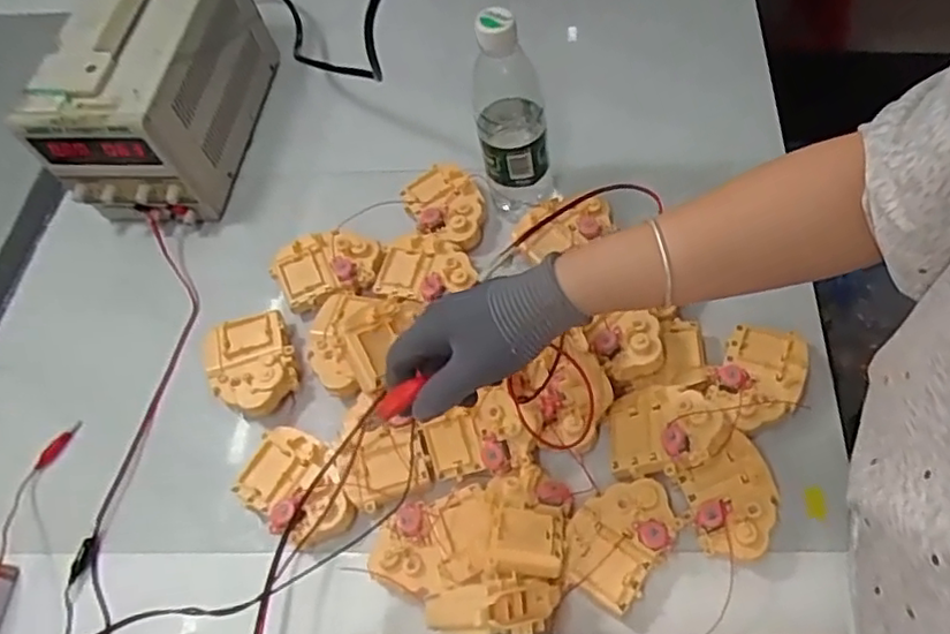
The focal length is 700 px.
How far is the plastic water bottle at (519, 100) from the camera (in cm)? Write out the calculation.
Opposite edges: (491, 6), (525, 210)
True size ≈ 18.6 cm
Size in pixels = √((525 − 491)² + (210 − 6)²) = 207 px
Distance from the camera = focal length × true size ÷ size in pixels = 700 × 18.6 ÷ 207 = 62.9 cm
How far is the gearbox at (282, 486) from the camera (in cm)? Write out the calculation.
Opposite edges: (249, 459), (351, 524)
True size ≈ 9.8 cm
Size in pixels = √((351 − 249)² + (524 − 459)²) = 121 px
Distance from the camera = focal length × true size ÷ size in pixels = 700 × 9.8 ÷ 121 = 56.7 cm
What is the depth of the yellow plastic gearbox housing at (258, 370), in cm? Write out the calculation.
Opposite edges: (254, 314), (254, 419)
True size ≈ 9.4 cm
Size in pixels = 419 − 314 = 105 px
Distance from the camera = focal length × true size ÷ size in pixels = 700 × 9.4 ÷ 105 = 62.7 cm
